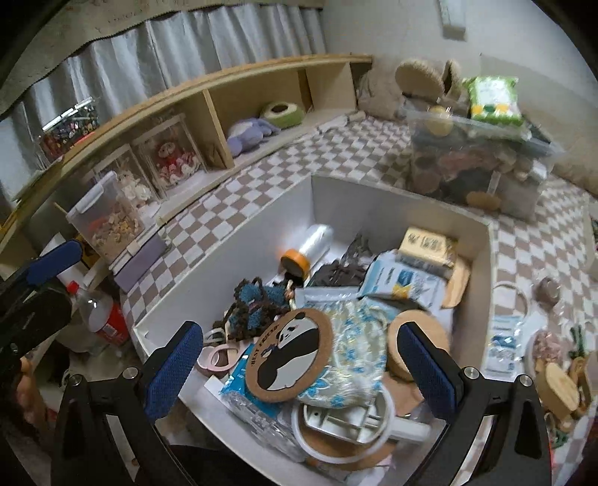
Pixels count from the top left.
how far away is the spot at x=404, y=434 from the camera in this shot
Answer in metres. 0.127 metres
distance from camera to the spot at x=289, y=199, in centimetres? 30.3 centimetres
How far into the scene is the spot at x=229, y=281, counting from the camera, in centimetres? 25.9 centimetres
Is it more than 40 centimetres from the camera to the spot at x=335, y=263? No
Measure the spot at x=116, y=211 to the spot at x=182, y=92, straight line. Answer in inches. 12.3 inches
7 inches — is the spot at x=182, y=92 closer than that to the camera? No
